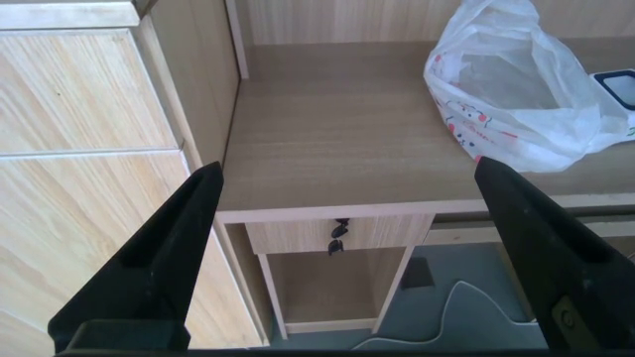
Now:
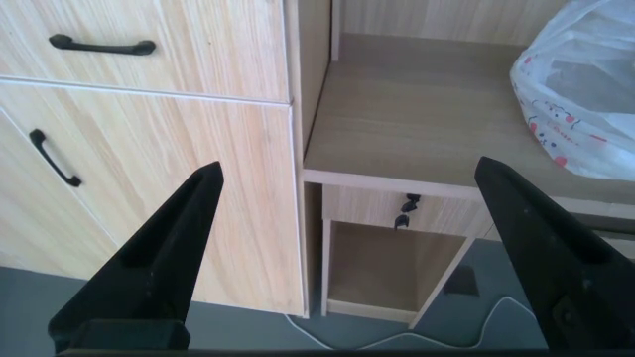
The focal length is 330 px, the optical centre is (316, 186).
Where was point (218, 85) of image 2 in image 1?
[87, 139]
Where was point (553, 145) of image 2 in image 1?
[471, 144]
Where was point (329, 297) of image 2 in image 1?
[286, 321]
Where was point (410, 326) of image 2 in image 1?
[373, 331]
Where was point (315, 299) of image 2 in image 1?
[271, 326]
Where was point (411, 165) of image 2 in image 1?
[334, 188]
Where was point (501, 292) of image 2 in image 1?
[454, 277]
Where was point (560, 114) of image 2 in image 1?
[472, 113]
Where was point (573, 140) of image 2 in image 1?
[489, 138]
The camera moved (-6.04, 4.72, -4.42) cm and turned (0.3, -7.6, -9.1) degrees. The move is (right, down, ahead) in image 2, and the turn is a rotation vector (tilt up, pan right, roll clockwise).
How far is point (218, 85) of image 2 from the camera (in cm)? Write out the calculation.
Same point in image 1: (87, 139)
Lens distortion: small
Without the rotation = (87, 139) rotated by (-0.3, 7.6, 9.1) degrees = (156, 115)
Shift in x = 156 - 218 = -62 px
Pixels from centre = 156 - 316 = -160 px
Depth = (focal length × move right - pixels from centre × move ahead) / shift = (330 × (-6.04) - (-160) × (-4.42)) / (-62) = (-1993.2 - 707.2) / (-62) = -2700.4 / (-62) = 43.6 cm
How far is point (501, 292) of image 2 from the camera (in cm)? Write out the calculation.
Same point in image 1: (454, 277)
Lens distortion: small
Without the rotation = (454, 277) rotated by (-0.3, 7.6, 9.1) degrees = (491, 311)
Shift in y = 311 - 292 = 19 px
Pixels from centre = 311 - 186 = 125 px
Depth = (focal length × move down - pixels from centre × move ahead) / shift = (330 × 4.72 - 125 × (-4.42)) / 19 = (1557.6 - (-552.5)) / 19 = 2110.1 / 19 = 111.1 cm
